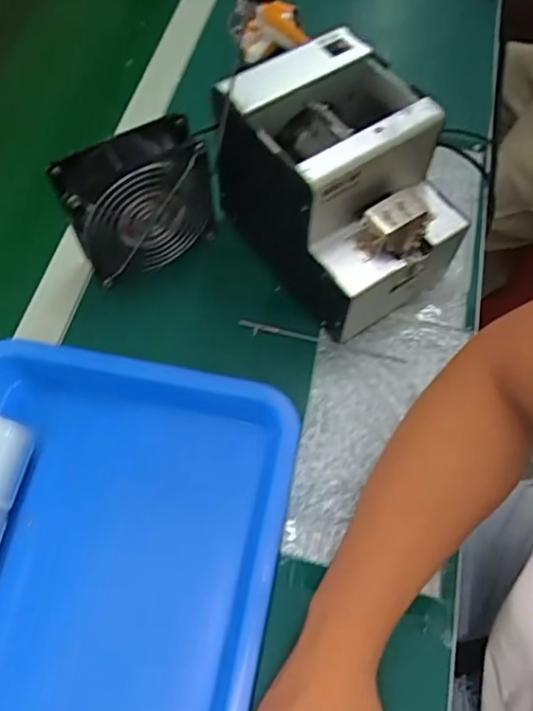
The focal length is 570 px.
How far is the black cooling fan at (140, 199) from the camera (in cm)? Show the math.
Edge pixels: (67, 215), (208, 154)
Real size ≈ 13.1 cm
Size in pixels = √((208 - 67)² + (215 - 154)²) = 154 px
Distance = focal length · real size / size in pixels = 570 · 13.1 / 154 = 48.5 cm
